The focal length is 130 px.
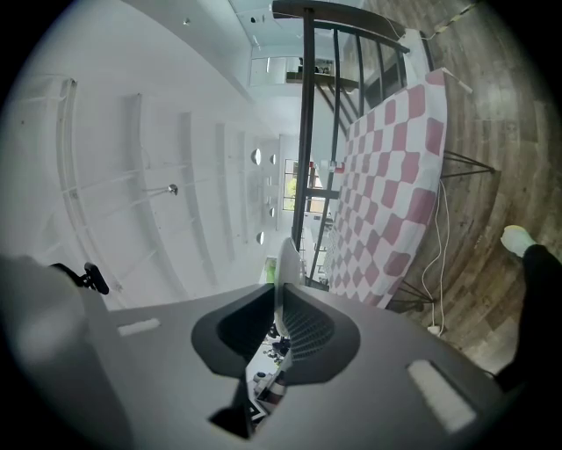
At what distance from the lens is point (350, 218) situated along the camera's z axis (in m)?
0.655

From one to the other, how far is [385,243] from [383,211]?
110mm

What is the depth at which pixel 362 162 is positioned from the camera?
53.7 centimetres

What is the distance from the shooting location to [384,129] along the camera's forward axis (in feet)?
1.147

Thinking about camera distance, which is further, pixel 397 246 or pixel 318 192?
pixel 318 192

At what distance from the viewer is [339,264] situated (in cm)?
74.6

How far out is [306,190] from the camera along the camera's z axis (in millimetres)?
958

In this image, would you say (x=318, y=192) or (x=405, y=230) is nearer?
(x=405, y=230)

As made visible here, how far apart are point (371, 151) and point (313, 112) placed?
55.1 cm

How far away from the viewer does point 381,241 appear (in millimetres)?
385

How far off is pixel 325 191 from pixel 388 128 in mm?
630

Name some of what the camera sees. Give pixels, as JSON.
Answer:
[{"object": "plate", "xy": [288, 260]}]

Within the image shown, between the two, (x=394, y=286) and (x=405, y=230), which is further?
(x=394, y=286)

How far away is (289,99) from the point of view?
2.594 meters

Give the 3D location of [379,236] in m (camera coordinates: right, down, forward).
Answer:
(0.335, 0.050, 0.398)

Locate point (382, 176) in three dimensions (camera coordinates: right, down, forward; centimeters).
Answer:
(35.2, -16.2, 39.1)

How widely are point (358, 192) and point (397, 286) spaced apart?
43.4cm

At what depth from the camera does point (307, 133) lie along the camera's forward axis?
78.6 cm
